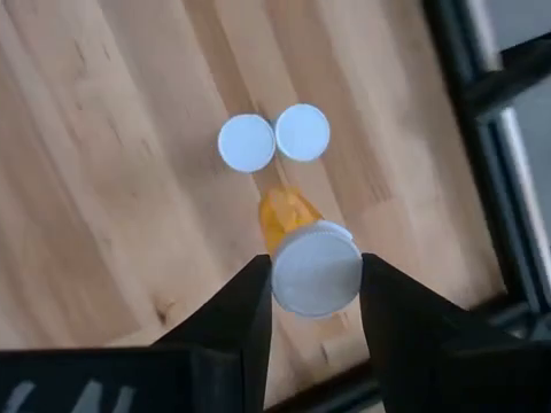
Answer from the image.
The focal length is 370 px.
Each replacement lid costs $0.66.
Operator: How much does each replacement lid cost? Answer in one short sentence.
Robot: Each replacement lid costs $0.66.
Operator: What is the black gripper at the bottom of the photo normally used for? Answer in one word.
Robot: Grasping
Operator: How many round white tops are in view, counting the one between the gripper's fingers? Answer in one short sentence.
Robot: There are three round white tops in view.
Operator: How far is the spot at <468, 251> from where the picture was taken?
Robot: 27.0 centimetres
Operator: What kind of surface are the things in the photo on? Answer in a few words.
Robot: A light wooden surface
Operator: Which one is farther, camera-wise: the spot at <429, 365> or the white cap at <313, 272>?
Robot: the white cap at <313, 272>
